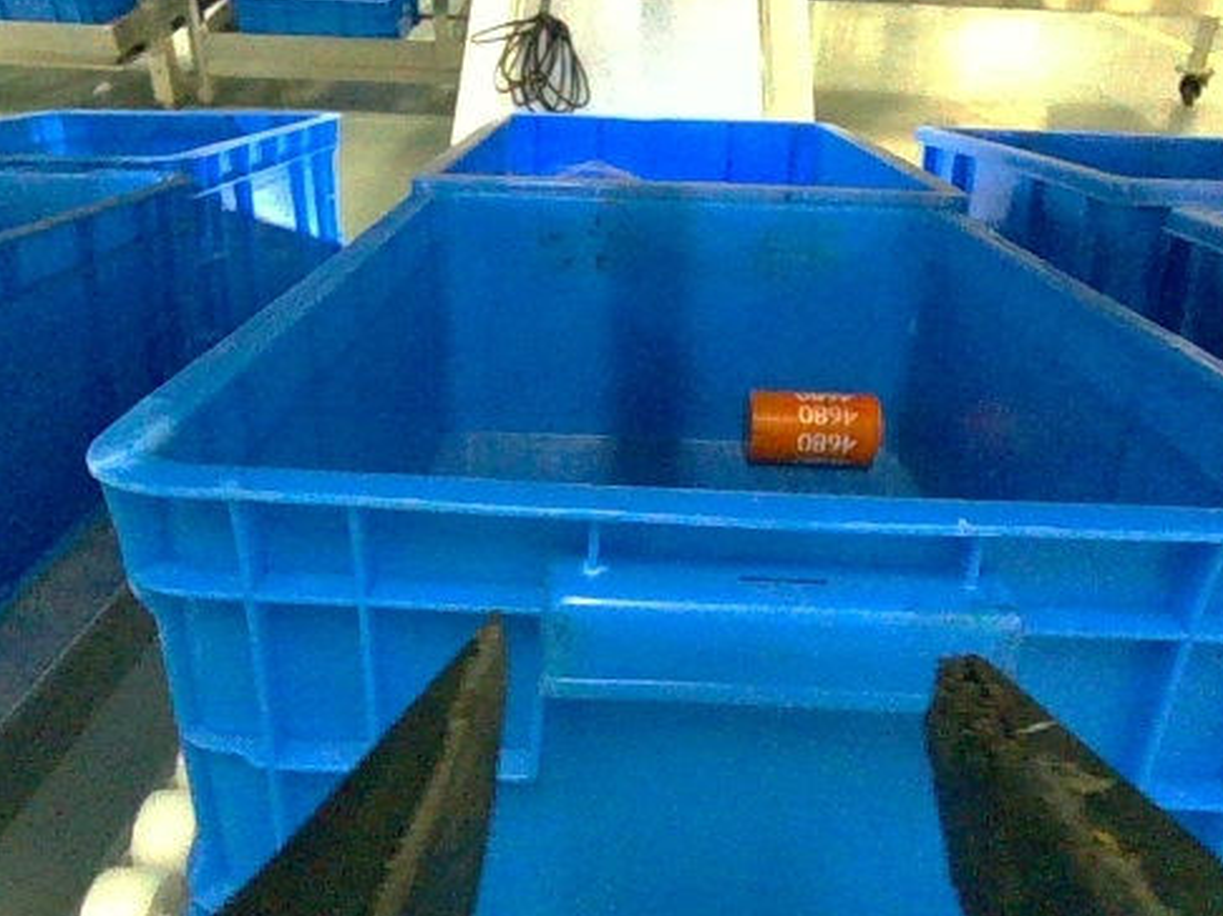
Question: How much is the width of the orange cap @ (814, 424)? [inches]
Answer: 1.7 inches

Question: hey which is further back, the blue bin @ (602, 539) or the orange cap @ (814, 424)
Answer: the orange cap

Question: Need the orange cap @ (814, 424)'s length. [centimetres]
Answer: 8.0 centimetres

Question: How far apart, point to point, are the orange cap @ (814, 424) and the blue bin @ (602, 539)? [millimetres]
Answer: 400 millimetres

